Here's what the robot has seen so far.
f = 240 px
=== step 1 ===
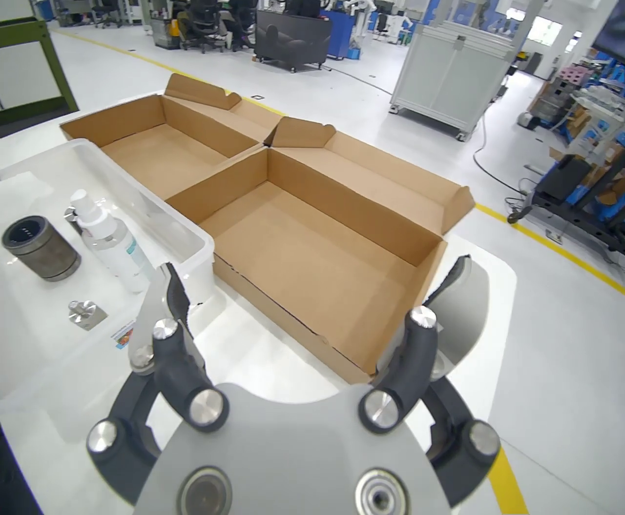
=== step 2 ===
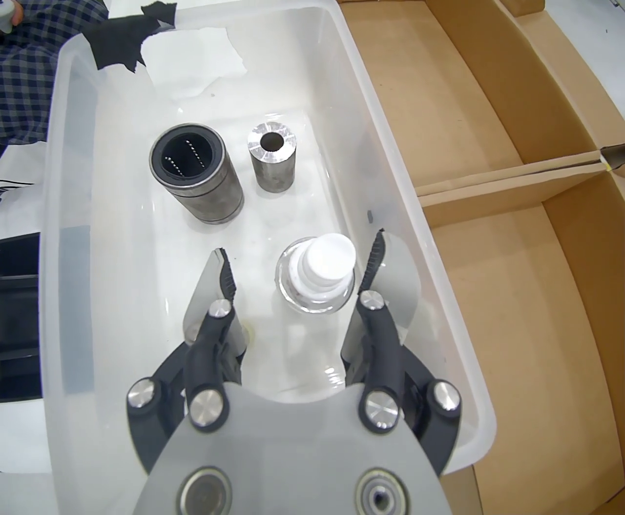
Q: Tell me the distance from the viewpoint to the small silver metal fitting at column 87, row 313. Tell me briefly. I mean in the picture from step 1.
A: 22.7 centimetres from the camera.
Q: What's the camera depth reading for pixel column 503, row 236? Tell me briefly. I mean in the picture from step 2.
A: Its depth is about 22.0 centimetres.
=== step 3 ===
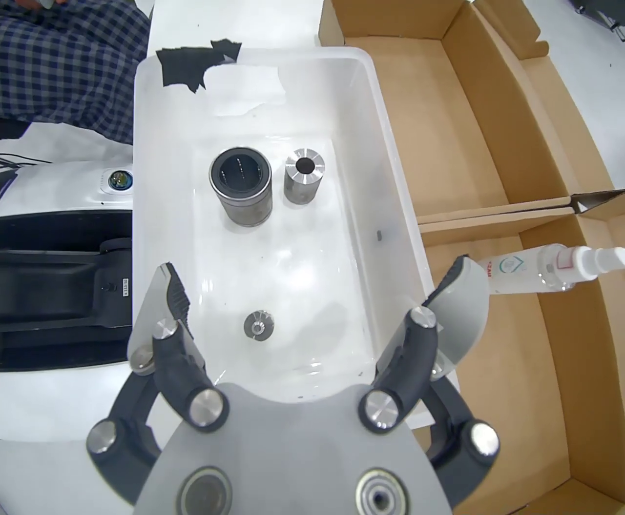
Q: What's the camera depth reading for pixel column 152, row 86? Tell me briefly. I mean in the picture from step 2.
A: The camera is 18.7 centimetres from pixel column 152, row 86.
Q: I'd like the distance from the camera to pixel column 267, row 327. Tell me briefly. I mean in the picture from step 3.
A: The camera is 19.6 centimetres from pixel column 267, row 327.
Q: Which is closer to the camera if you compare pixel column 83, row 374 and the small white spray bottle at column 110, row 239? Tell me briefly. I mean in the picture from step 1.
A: That's pixel column 83, row 374.
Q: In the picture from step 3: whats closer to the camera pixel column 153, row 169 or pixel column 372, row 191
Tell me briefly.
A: That's pixel column 153, row 169.
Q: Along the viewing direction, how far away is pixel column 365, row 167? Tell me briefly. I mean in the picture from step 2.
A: It's 15.7 centimetres away.
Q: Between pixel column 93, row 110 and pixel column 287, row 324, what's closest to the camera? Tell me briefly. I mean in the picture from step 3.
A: Pixel column 287, row 324, by the look of it.
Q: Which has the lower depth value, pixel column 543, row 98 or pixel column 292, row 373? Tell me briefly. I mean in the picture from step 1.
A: Pixel column 292, row 373 sits closer.
